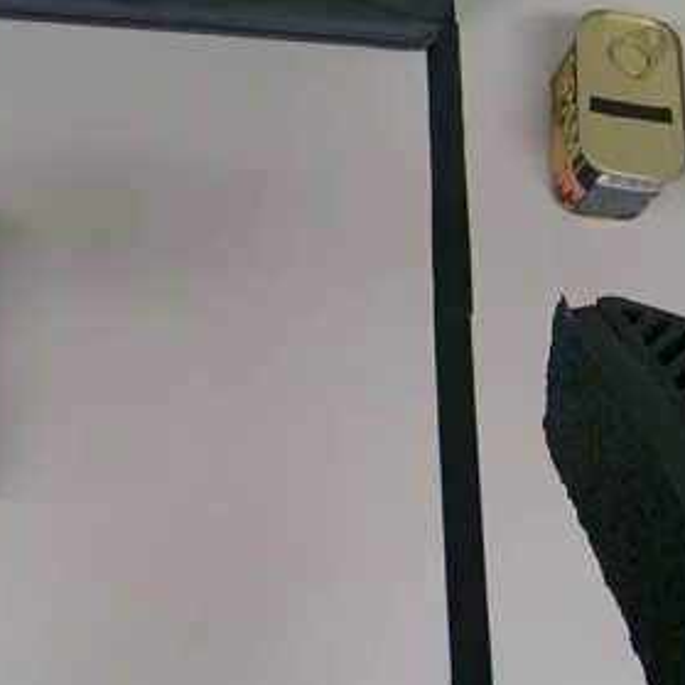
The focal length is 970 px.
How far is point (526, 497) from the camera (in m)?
0.440
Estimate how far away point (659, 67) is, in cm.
49.3
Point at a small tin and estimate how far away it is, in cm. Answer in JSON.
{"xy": [617, 126], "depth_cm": 47.6}
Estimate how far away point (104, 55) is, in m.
0.525
